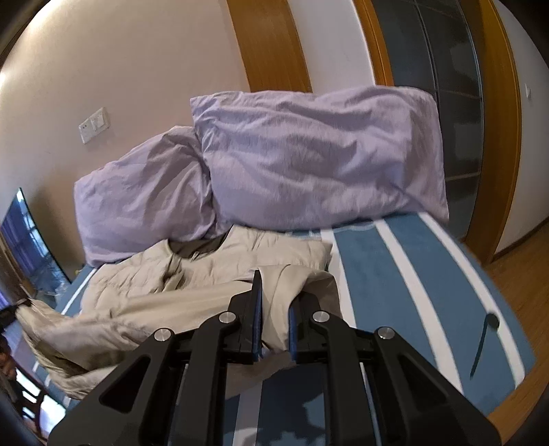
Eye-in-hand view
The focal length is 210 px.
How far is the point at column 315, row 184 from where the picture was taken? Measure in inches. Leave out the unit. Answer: 17.6
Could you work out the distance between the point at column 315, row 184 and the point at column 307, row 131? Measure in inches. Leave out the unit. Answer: 4.6
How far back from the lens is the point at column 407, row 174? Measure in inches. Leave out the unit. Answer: 16.1
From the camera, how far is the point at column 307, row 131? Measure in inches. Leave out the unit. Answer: 16.5
